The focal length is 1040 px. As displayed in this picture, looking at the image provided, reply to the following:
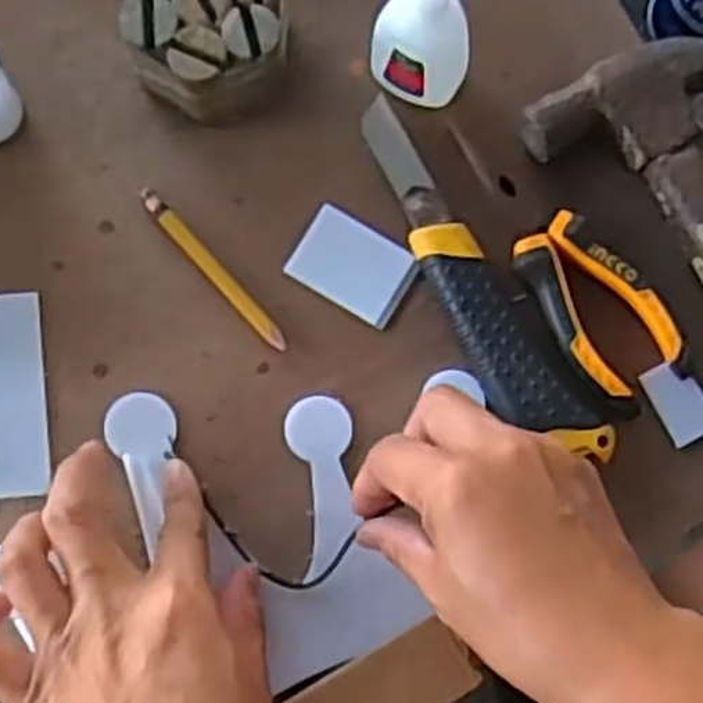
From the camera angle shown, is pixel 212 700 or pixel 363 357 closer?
pixel 212 700

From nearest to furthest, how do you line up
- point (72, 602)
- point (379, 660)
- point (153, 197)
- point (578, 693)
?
point (578, 693)
point (72, 602)
point (379, 660)
point (153, 197)

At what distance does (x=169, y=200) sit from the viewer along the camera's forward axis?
49.5 centimetres

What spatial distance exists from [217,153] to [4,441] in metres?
0.165

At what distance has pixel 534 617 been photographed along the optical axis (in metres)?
0.357

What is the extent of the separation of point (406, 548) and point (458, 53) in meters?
0.224

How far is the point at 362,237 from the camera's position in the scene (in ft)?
1.618

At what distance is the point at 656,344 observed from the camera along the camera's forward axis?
1.567 ft

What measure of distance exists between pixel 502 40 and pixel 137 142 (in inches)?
7.20

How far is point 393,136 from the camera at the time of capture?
499 mm

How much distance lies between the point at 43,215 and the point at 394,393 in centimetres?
18.3

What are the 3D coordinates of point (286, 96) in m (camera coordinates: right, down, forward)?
(-0.030, -0.120, 0.504)

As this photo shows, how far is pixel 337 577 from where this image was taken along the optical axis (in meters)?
0.460

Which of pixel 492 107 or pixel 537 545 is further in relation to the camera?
pixel 492 107

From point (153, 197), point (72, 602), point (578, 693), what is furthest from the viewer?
point (153, 197)

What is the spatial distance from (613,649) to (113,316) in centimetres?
27.1

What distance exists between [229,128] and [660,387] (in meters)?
0.237

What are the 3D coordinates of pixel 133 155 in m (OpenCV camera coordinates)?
(-0.102, -0.091, 0.501)

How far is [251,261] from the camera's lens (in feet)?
1.613

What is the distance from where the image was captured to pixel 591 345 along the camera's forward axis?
1.546ft

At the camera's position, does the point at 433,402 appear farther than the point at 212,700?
Yes

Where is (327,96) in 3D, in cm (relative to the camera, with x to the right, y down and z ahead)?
(-1.1, -12.1, 50.4)

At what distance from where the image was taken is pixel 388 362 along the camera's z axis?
1.589 ft
